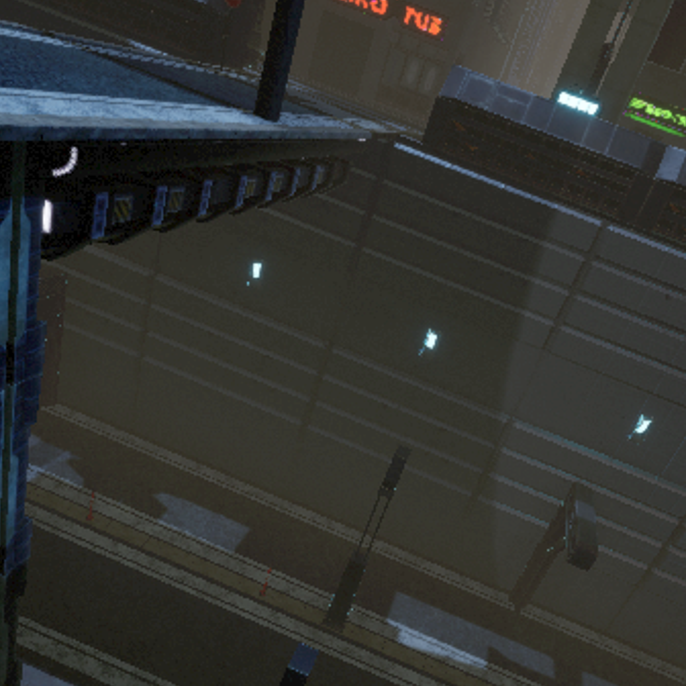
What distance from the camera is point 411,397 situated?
1999 centimetres

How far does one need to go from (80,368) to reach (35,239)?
17149 millimetres

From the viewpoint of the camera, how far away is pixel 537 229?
58.2ft

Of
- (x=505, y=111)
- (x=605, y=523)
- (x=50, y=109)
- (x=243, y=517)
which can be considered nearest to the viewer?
(x=50, y=109)

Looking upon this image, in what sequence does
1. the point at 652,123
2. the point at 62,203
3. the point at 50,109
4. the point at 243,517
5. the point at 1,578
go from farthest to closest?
the point at 652,123
the point at 243,517
the point at 1,578
the point at 62,203
the point at 50,109

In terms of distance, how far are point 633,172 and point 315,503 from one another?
13916 mm

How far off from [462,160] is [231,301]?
320 inches

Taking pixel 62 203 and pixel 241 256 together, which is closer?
pixel 62 203

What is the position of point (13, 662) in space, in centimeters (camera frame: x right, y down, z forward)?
(-521, 510, 991)

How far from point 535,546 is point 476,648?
4.03 metres

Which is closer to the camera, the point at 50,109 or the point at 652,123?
the point at 50,109

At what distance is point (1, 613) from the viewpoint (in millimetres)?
9115

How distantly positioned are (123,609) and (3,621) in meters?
7.54

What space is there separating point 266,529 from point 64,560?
6.08 m

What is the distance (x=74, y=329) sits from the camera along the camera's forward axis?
22892 millimetres

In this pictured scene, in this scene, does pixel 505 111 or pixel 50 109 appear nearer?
pixel 50 109

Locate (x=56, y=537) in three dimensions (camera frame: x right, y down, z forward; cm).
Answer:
(-790, 551, 1787)

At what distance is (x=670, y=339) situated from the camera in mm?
17390

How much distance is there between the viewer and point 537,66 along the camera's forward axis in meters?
75.9

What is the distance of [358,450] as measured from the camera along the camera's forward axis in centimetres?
2101

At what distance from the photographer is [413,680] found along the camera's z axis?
1638cm

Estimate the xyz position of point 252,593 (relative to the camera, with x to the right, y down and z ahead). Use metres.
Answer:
(-2.57, 7.20, 17.83)

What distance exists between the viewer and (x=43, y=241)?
8457 millimetres
